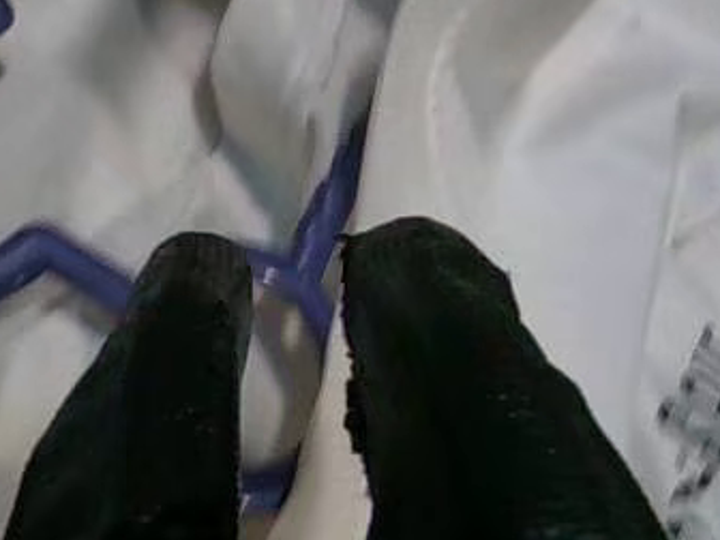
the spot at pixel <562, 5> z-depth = 0.181 metres.
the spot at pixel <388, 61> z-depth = 0.159 metres.
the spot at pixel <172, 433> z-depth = 0.067 metres.
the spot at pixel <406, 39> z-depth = 0.159 metres.
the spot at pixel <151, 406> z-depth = 0.068 metres.
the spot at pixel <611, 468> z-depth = 0.068 metres.
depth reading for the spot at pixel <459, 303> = 0.080 metres.
